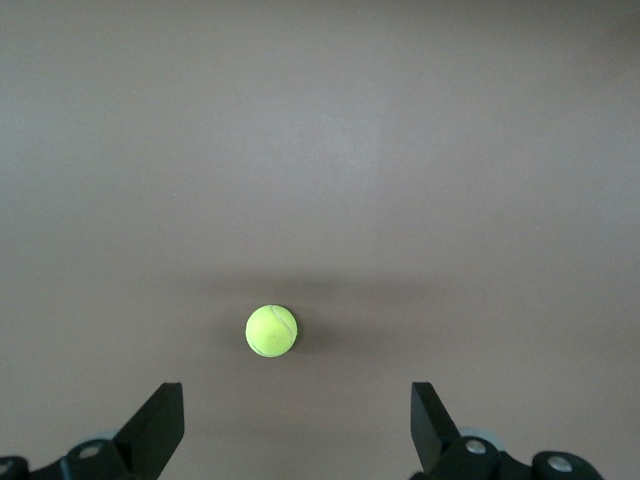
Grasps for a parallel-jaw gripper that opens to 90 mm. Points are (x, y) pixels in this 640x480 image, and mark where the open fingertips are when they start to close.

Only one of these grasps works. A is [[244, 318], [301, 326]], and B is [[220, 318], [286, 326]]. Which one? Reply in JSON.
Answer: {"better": "A", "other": "finger_hits_object"}

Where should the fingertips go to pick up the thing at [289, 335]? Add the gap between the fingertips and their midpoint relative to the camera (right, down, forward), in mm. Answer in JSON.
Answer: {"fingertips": [[242, 316], [302, 340]], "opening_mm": 87, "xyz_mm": [-69, 114, 526]}

